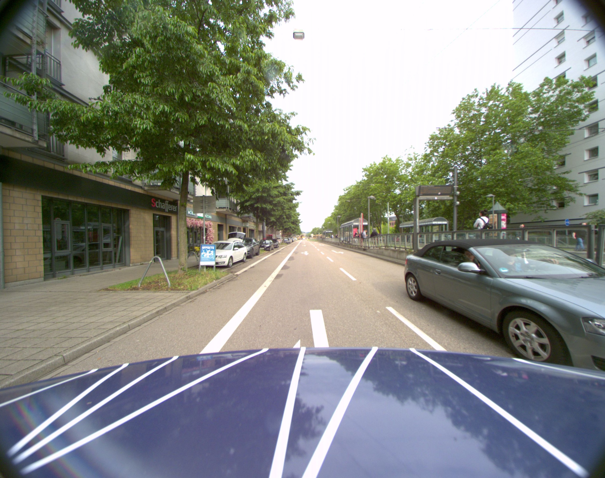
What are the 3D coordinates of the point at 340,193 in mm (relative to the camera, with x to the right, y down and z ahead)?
(10661, -13629, 61060)

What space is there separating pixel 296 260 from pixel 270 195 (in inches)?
308

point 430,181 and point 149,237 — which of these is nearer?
point 149,237

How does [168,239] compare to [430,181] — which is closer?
[168,239]

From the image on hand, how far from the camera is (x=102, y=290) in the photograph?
6721mm

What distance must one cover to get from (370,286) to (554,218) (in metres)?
39.4

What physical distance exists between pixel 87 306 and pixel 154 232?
930 centimetres

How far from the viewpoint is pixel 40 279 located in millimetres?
7213

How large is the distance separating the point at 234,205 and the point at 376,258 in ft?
53.1

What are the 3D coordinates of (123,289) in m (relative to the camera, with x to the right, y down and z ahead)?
(-5.73, 1.52, 6.76)

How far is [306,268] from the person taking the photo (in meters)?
11.7

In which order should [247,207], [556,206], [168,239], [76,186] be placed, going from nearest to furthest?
[76,186] → [168,239] → [247,207] → [556,206]

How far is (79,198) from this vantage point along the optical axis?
27.3 ft

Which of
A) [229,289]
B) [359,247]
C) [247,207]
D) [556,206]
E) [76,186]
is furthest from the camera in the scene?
[556,206]

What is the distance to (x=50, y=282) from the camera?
7.80 m

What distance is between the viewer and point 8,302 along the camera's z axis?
5465 millimetres

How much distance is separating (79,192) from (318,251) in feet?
64.6

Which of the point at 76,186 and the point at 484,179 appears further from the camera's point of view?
the point at 484,179

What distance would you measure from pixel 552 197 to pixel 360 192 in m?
29.1

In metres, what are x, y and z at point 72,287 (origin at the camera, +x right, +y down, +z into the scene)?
(-7.76, 1.54, 7.12)

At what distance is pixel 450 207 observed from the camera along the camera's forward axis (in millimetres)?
38467

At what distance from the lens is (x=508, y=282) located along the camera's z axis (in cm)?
366

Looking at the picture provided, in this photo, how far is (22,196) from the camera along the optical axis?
22.2 ft
